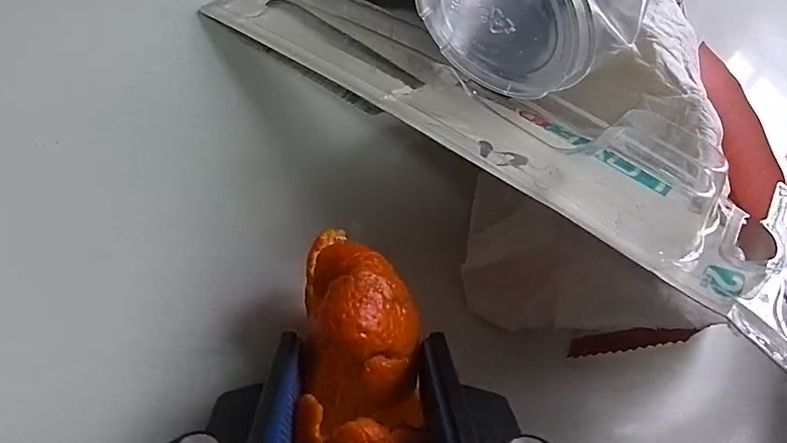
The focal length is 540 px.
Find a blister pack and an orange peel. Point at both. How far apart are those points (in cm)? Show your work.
Blister pack: pixel (538, 170), depth ≈ 13.4 cm
Orange peel: pixel (363, 371), depth ≈ 10.7 cm
Gap in the image plane ≈ 6.3 cm
Depth gap = 13.4 - 10.7 = 2.7 cm
Straight-line distance = √(gap in the image plane² + depth gap²) = √(6.3² + 2.7²) = 6.9 cm
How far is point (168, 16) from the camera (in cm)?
20.1
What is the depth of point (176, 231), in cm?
15.2
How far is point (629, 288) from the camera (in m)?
0.12
